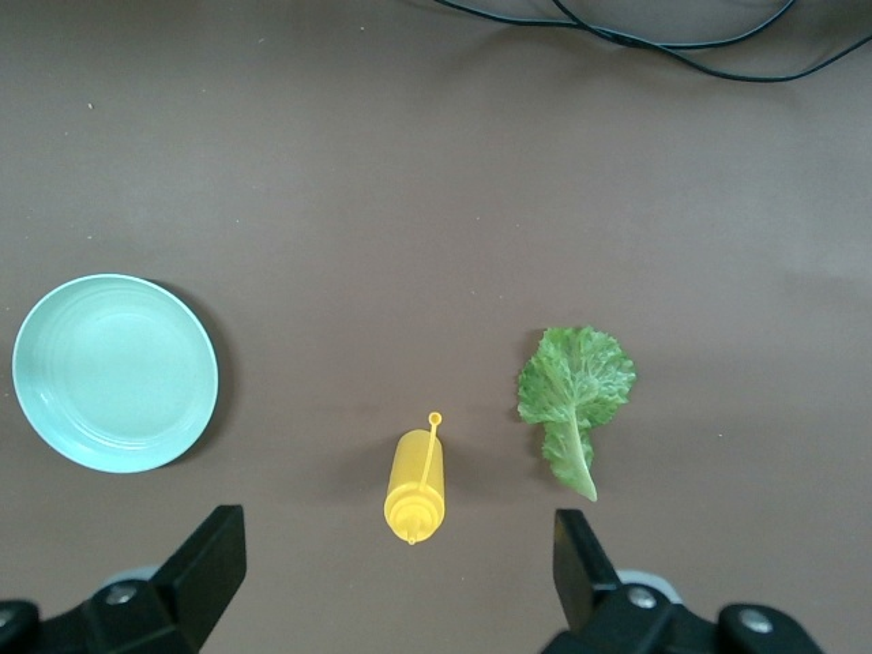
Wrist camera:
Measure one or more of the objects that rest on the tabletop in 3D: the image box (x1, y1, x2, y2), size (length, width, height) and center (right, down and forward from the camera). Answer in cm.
- yellow squeeze bottle: [384, 413, 446, 545]; [6.1, 4.6, 15.4]; [-1.1, 12.5, 47.4] cm
- green lettuce leaf: [518, 327, 636, 501]; [14.9, 10.6, 3.9]; [13.6, 7.5, 52.7] cm
- light turquoise plate: [12, 274, 218, 473]; [19.5, 19.2, 2.2]; [-31.8, 4.8, 52.9] cm

